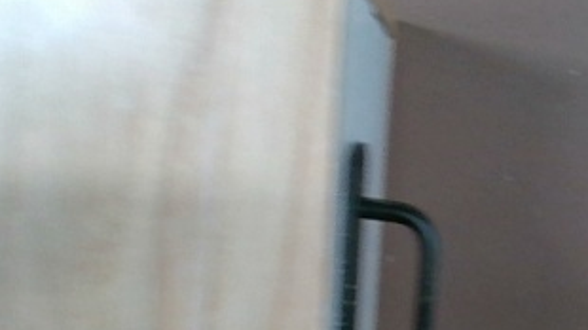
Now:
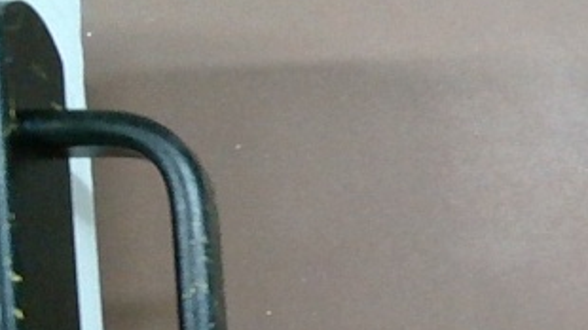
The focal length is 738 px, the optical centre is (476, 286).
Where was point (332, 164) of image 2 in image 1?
out of view
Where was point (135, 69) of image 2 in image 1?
out of view
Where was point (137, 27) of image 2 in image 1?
out of view
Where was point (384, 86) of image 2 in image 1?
out of view
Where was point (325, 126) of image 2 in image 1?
out of view
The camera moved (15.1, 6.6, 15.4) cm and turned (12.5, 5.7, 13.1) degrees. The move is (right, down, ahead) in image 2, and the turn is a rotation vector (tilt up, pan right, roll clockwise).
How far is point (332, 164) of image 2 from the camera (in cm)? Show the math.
Match in image 1: out of view, so can't triangulate
Depth by eye ≈ 30.2 cm
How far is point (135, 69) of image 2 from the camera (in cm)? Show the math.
Match in image 1: out of view, so can't triangulate
Depth by eye ≈ 29.1 cm
